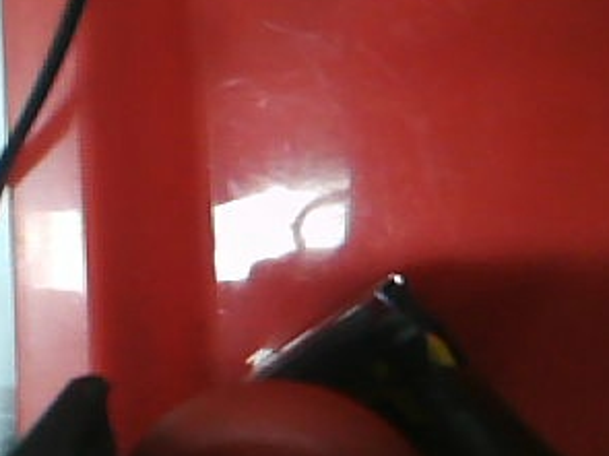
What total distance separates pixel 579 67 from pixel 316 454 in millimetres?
103

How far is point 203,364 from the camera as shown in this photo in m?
0.179

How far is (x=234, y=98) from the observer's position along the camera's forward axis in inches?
7.02

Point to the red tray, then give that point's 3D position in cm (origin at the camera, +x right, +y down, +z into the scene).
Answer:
[583, 17], at (4.7, -3.5, 17.2)

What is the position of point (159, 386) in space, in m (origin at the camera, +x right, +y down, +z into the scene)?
(-0.024, 0.026, 0.167)

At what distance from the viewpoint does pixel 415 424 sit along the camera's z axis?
11.0 centimetres

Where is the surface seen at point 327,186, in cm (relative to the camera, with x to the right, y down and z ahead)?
(0.4, -0.7, 17.8)

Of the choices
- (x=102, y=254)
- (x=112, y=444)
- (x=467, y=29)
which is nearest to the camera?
(x=112, y=444)

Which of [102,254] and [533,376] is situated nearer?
[102,254]

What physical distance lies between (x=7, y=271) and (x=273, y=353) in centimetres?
5.2

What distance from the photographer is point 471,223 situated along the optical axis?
0.580 feet

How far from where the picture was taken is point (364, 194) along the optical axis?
0.584 ft

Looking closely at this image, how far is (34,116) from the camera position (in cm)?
14.9

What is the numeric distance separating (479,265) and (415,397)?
0.067m

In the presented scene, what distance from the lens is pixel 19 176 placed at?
0.152 metres

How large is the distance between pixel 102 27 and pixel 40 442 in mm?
77

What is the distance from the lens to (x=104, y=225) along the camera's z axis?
0.503 ft

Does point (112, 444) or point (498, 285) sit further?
point (498, 285)
